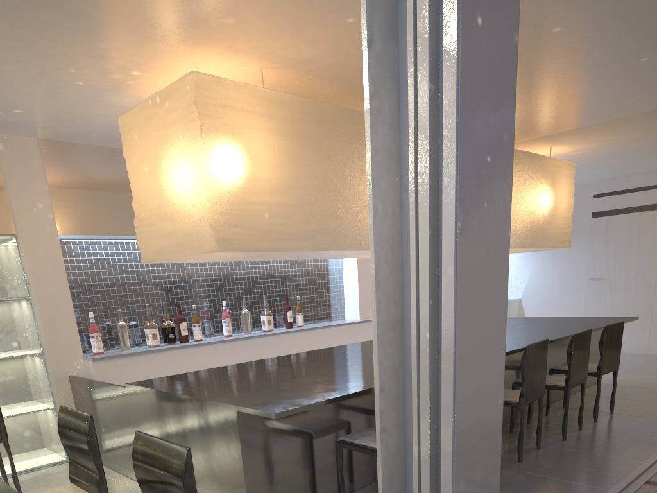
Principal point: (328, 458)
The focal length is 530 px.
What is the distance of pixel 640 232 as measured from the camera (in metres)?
3.76

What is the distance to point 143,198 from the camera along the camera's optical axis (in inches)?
63.3

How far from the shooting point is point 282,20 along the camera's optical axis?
1210mm

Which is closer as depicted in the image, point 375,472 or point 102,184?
point 375,472

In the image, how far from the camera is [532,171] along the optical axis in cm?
248

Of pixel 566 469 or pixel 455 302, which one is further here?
pixel 566 469

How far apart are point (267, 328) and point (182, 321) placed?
496 millimetres

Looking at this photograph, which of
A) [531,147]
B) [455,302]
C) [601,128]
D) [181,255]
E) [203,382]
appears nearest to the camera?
[455,302]

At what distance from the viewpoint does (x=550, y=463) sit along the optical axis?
186 cm

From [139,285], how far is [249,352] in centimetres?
59

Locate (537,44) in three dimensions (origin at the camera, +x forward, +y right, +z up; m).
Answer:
(1.43, 0.57, 1.12)

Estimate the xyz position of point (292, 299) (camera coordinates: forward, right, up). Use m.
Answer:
(3.08, -0.21, 0.93)

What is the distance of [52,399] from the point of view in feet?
7.05

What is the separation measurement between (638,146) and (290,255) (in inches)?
80.3

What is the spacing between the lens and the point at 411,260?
778 mm

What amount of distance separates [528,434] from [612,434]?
1.06ft

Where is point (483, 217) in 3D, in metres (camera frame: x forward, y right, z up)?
(0.75, 0.22, 0.34)

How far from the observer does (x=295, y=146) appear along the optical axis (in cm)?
154

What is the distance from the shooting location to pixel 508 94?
740 millimetres

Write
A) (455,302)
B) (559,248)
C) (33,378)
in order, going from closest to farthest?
(455,302)
(33,378)
(559,248)

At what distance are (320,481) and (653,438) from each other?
1.37 meters

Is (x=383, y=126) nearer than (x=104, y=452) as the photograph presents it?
Yes

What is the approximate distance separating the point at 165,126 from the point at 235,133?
201 mm
